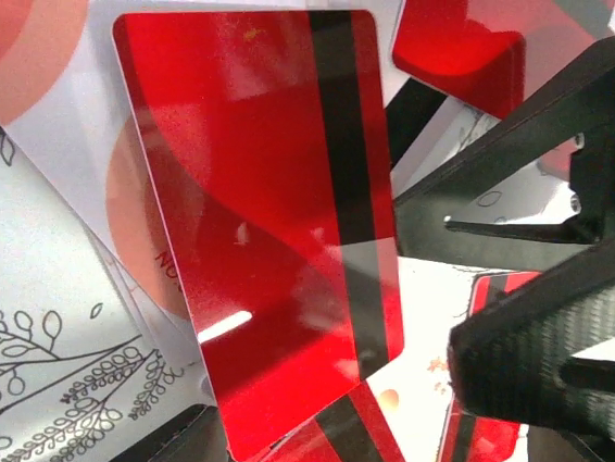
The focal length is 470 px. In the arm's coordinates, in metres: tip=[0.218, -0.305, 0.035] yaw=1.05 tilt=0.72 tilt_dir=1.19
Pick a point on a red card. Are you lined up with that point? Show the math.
Red card: at (254, 84)
Where the gripper would land if lowered straight down: (309, 375)
Gap right in the image ≈ -0.007 m
Gap up in the image ≈ 0.066 m
Image right, in the arm's axes = (cos(yaw), sin(yaw)) = (cos(1.05), sin(1.05)) = (0.498, 0.867)
Image up, in the arm's axes = (-sin(yaw), cos(yaw)) = (-0.867, 0.498)
Move = gap right * image right + gap up * image up = -0.007 * (0.498, 0.867) + 0.066 * (-0.867, 0.498) = (-0.061, 0.027) m
Target = tip + move = (0.218, -0.305) + (-0.061, 0.027) = (0.157, -0.278) m
Length of the move = sqrt((-0.061)^2 + 0.027^2) = 0.067 m
Lined up (within 0.02 m)? 0.067 >= 0.02, so no
